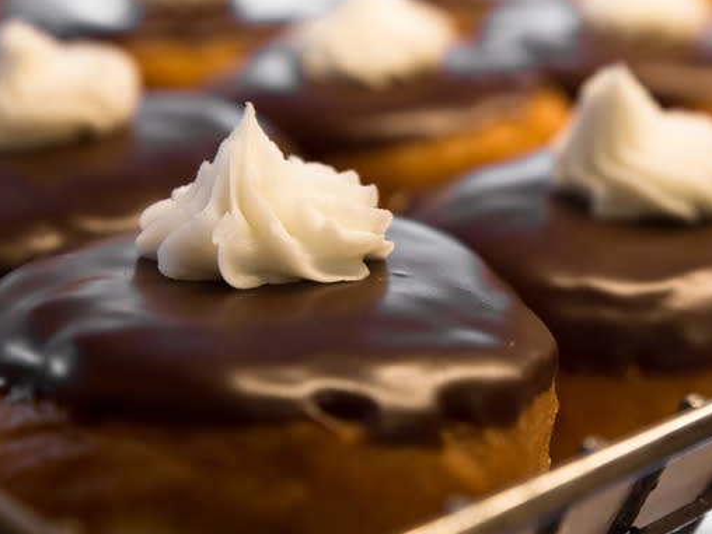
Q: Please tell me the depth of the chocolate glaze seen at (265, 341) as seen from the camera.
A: 8.1 inches
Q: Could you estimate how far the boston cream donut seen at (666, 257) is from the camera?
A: 10.4 inches
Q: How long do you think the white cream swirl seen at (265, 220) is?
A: 1.4 inches
